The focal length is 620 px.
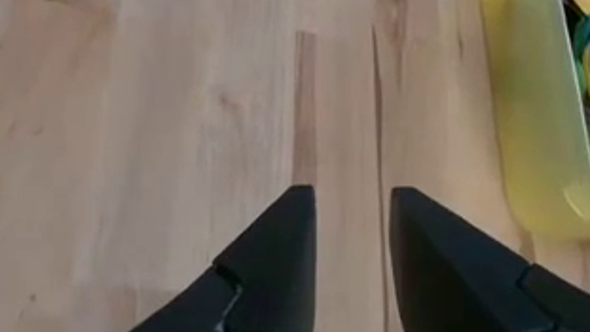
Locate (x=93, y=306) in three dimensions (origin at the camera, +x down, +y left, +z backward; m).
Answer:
(0.052, 0.076, -0.238)

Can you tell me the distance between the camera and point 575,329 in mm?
62

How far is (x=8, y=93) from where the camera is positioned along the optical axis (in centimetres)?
25.3

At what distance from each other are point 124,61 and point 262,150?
7.4cm

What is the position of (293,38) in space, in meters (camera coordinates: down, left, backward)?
(-0.065, 0.001, -0.311)

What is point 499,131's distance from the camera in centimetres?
33.3

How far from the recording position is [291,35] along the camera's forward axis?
0.311 m

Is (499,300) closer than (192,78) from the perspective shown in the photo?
Yes

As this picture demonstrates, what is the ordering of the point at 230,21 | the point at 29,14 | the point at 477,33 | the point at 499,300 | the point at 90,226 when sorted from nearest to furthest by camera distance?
the point at 499,300 → the point at 90,226 → the point at 29,14 → the point at 230,21 → the point at 477,33

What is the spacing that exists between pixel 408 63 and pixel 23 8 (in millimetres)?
192

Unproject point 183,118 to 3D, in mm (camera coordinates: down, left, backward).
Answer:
(-22, 50, -276)

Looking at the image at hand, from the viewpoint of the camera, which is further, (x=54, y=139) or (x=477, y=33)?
(x=477, y=33)

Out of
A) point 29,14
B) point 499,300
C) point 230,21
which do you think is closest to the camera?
point 499,300

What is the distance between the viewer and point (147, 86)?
27.5 centimetres

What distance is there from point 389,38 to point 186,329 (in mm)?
292

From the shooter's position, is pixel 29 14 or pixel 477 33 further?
pixel 477 33

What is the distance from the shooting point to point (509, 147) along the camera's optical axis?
0.323m

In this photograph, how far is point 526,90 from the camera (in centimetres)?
31.0

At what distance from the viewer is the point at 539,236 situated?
0.318m

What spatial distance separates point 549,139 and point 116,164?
0.643ft

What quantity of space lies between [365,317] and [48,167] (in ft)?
0.480

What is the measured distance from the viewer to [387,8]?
1.115 ft

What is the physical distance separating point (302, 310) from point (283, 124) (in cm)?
22.3
